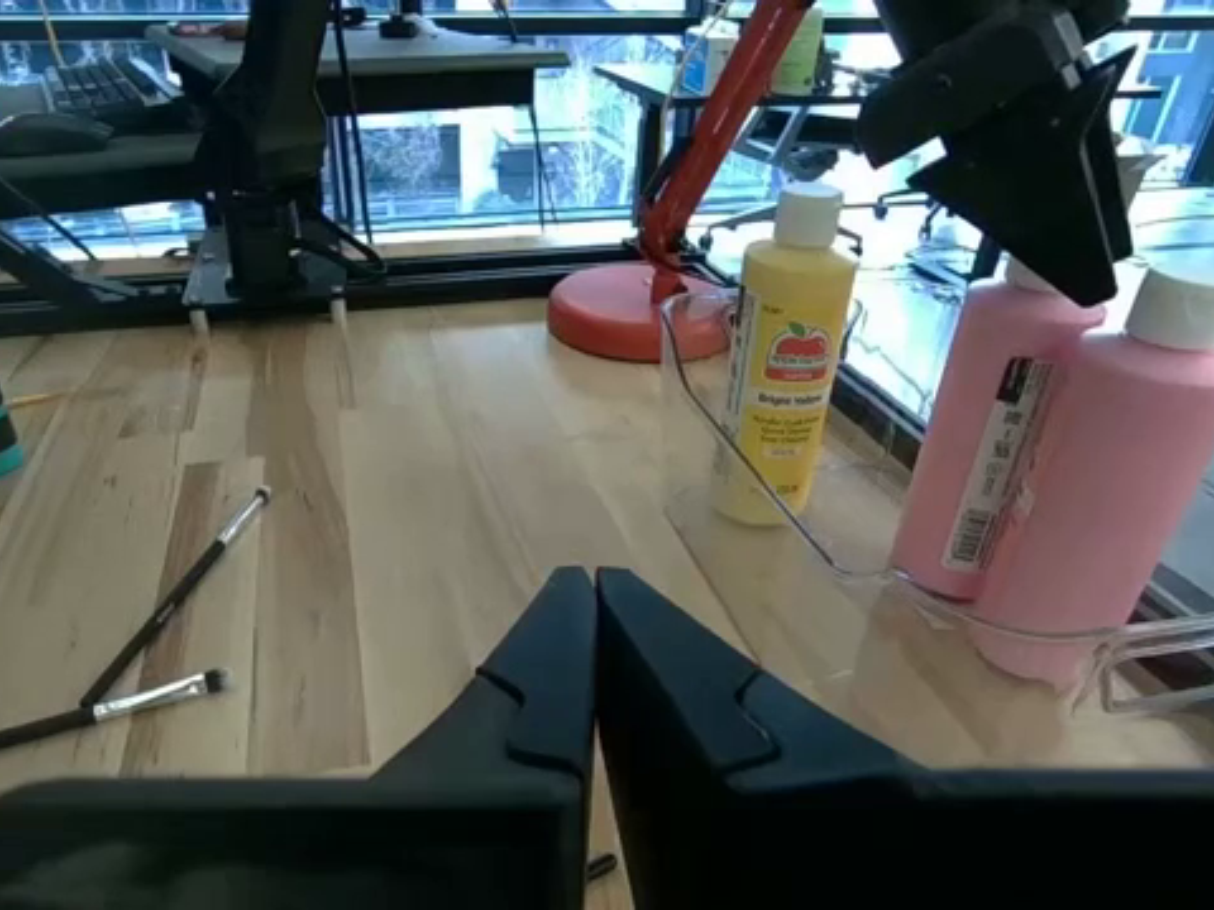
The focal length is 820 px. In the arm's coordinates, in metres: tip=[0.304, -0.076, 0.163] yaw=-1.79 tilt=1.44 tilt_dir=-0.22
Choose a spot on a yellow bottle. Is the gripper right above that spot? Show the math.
Yellow bottle: pixel (792, 357)
Spot straight below the gripper: below the image
Offset right in the image ≈ 0.109 m
Offset up in the image ≈ 0.260 m
Image right, in the arm's axes = (cos(yaw), sin(yaw)) = (cos(-1.79), sin(-1.79)) = (-0.217, -0.976)
Image up, in the arm's axes = (-sin(yaw), cos(yaw)) = (0.976, -0.217)
Move = offset right * image right + offset up * image up = 0.109 * (-0.217, -0.976) + 0.260 * (0.976, -0.217) = (0.230, -0.163) m
New position = tip + move = (0.304, -0.076) + (0.230, -0.163) = (0.534, -0.239) m
Length of the move = sqrt(0.230^2 + (-0.163)^2) = 0.282 m
Lined up (within 0.02 m)? 0.282 >= 0.02, so no
